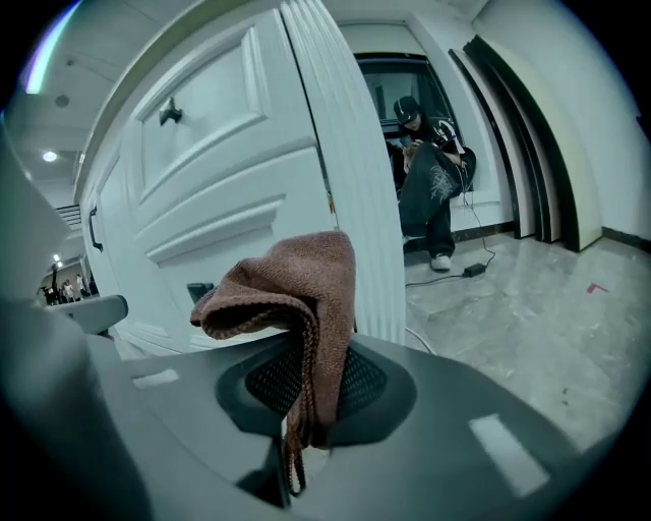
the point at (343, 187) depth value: 10.8 centimeters
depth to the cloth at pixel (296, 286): 7.8 centimeters
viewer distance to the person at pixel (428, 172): 58.5 centimeters
